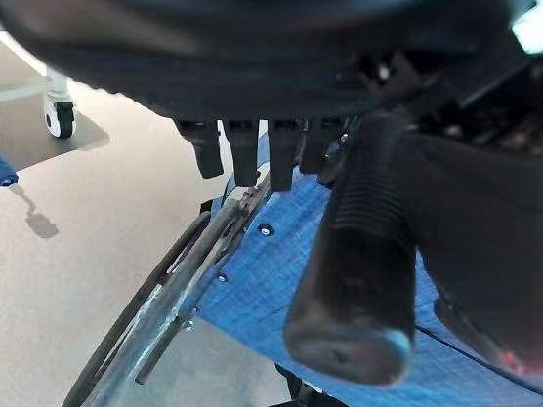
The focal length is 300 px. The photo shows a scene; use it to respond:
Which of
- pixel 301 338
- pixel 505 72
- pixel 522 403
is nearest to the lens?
pixel 505 72

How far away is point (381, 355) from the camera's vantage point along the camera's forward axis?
0.070 meters

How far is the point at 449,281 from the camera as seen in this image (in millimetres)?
67

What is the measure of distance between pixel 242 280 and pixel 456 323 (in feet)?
1.145

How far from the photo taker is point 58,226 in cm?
79.7

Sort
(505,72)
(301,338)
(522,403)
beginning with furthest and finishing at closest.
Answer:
1. (522,403)
2. (301,338)
3. (505,72)

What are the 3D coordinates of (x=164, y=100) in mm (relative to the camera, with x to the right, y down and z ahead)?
(-26, -25, 73)

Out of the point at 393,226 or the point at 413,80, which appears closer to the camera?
the point at 413,80

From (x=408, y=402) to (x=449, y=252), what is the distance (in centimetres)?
53.7

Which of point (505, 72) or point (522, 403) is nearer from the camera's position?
point (505, 72)

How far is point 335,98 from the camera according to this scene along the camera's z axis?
0.070 metres

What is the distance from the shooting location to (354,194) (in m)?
0.085

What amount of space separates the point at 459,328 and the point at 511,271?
0.091ft

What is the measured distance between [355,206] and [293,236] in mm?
237

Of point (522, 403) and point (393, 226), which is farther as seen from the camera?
point (522, 403)

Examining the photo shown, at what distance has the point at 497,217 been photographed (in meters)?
0.052

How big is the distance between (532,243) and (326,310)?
44 mm

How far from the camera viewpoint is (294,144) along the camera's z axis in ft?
0.375

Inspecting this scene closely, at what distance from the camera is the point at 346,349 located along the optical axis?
0.237 ft

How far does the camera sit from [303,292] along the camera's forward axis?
0.082 meters

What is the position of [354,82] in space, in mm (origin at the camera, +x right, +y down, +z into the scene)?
(18, -26, 65)

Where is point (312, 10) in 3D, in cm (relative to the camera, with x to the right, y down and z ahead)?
(0.7, -3.2, 5.2)

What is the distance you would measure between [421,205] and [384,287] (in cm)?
2.6
